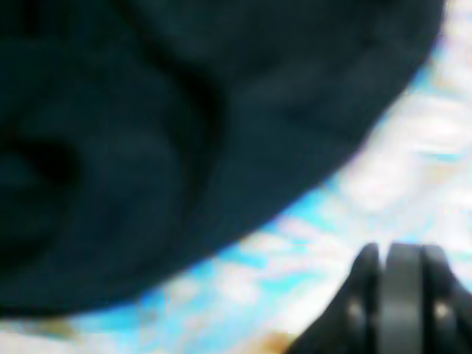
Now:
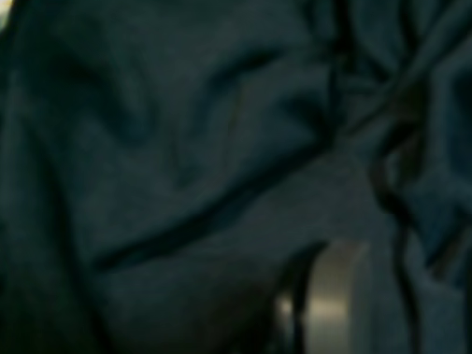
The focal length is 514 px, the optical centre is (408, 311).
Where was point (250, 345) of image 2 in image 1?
on the gripper
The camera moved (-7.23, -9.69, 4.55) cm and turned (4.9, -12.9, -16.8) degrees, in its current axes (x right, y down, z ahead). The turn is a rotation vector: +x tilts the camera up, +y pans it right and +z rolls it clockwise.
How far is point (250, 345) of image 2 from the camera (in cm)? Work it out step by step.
Same point in image 1: it moves with the camera, so can't triangulate
Depth by eye ≈ 8.3 cm
